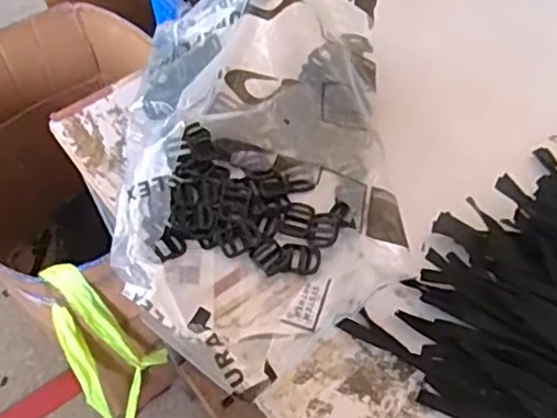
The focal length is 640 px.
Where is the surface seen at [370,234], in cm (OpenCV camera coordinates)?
(6.9, 1.9, 49.1)

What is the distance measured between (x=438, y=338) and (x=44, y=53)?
37.99 inches

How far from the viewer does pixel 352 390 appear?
19.07 inches

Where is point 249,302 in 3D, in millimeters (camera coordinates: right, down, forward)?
(-24, 77, 528)

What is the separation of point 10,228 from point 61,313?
1.850ft

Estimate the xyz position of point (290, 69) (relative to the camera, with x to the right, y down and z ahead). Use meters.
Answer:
(0.011, -0.136, 0.637)

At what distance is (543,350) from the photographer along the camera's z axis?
1.511ft

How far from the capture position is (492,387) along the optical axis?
46.3 centimetres

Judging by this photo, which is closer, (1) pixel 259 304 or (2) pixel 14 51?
(1) pixel 259 304

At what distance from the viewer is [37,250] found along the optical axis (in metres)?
1.403

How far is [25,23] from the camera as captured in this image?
3.718 ft

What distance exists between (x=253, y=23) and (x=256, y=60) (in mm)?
35

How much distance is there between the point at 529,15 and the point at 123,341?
27.13 inches

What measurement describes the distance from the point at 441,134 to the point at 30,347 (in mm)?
1016

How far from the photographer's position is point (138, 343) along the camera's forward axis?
1026mm

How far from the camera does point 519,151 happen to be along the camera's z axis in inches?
23.74

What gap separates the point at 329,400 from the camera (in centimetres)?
47.9

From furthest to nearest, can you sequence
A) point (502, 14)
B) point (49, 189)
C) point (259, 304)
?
1. point (49, 189)
2. point (502, 14)
3. point (259, 304)

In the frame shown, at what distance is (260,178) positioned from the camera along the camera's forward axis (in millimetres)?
590

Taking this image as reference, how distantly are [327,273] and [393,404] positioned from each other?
0.387 ft

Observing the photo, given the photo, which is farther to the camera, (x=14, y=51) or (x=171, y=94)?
(x=14, y=51)

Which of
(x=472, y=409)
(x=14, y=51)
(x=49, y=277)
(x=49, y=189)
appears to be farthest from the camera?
(x=49, y=189)

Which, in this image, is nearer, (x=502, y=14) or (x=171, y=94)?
(x=171, y=94)
